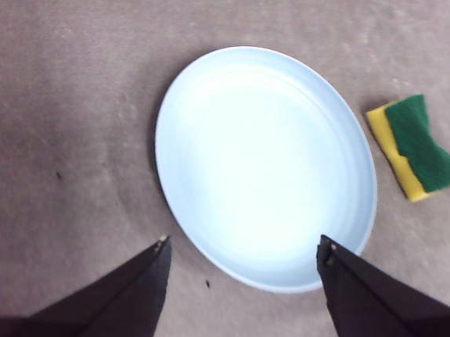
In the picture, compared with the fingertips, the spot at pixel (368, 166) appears higher.
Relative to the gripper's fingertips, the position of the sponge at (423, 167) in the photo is higher.
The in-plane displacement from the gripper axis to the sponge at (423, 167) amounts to 18.5 cm to the right and 4.9 cm down.
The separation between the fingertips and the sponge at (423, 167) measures 30.2 cm.
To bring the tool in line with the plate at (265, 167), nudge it right.
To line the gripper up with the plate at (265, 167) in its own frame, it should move 1.8 cm to the right and 2.8 cm down.
